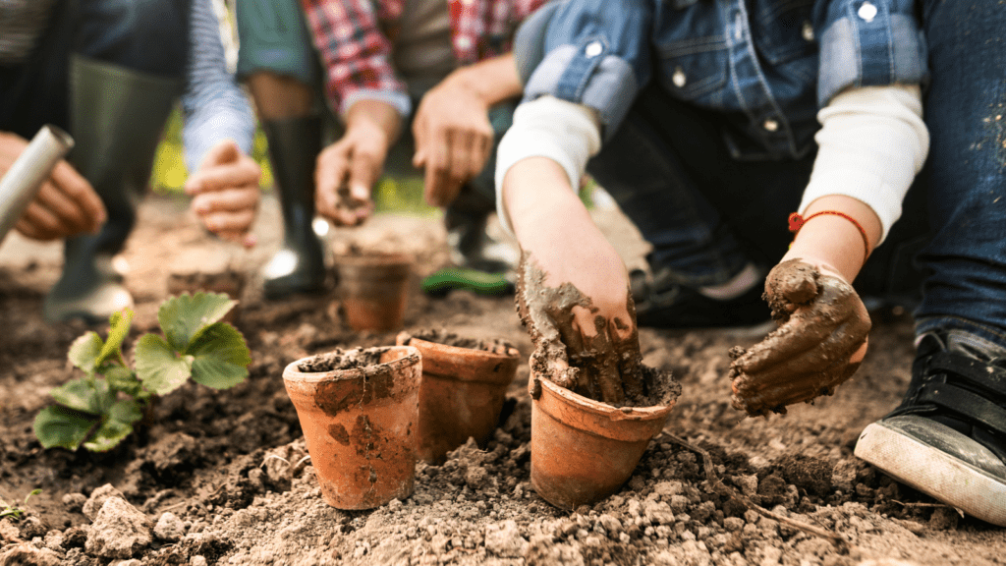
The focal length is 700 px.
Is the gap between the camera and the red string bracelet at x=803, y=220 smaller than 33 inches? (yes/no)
Yes.
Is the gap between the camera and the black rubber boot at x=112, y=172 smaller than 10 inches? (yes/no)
No.
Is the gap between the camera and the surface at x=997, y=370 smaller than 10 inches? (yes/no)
No.
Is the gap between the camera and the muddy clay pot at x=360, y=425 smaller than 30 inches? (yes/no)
Yes.
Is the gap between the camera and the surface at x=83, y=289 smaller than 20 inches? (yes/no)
No.
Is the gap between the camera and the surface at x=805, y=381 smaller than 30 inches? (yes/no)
Yes.
